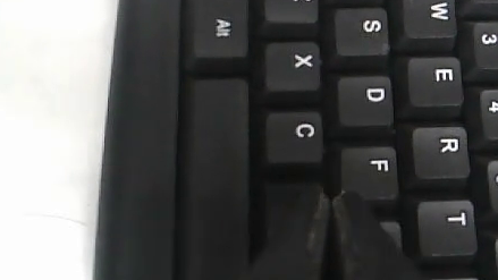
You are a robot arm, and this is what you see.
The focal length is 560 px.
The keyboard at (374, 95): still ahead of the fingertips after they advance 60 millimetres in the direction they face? no
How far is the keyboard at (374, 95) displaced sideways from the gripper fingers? right 13 millimetres
